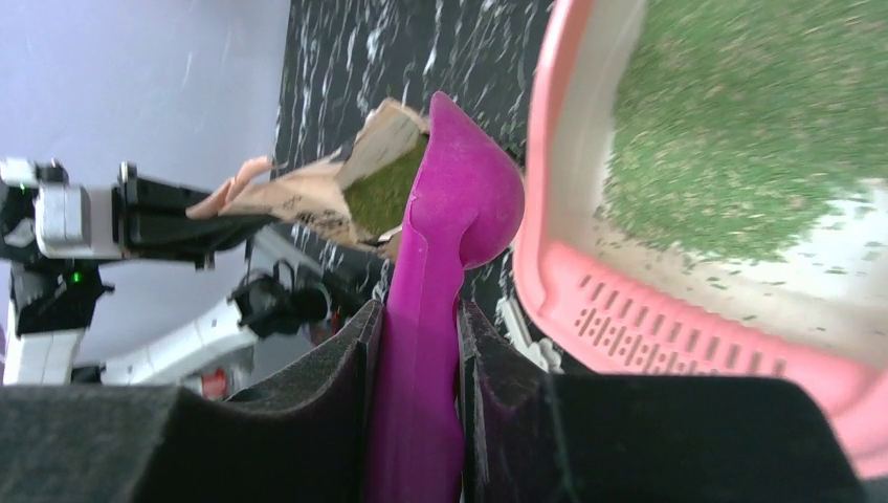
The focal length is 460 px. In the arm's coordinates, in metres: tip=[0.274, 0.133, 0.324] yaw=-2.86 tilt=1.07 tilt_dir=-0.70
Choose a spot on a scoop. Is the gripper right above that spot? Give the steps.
Scoop: pixel (464, 212)
Spot straight below the gripper: (698, 261)
Offset right in the image ≈ 0.000 m
Offset up in the image ≈ 0.032 m
Image right, in the arm's axes = (cos(yaw), sin(yaw)) = (cos(-2.86), sin(-2.86)) = (-0.961, -0.278)
Image up, in the arm's axes = (-sin(yaw), cos(yaw)) = (0.278, -0.961)
Move = offset right × image right + offset up × image up = 0.000 × (-0.961, -0.278) + 0.032 × (0.278, -0.961) = (0.009, -0.031) m
New position = tip + move = (0.274, 0.133) + (0.009, -0.031) = (0.283, 0.102) m
Length of the move = √(0.009² + (-0.031)²) = 0.032 m
Lined up (within 0.02 m)? 0.032 ≥ 0.02, so no
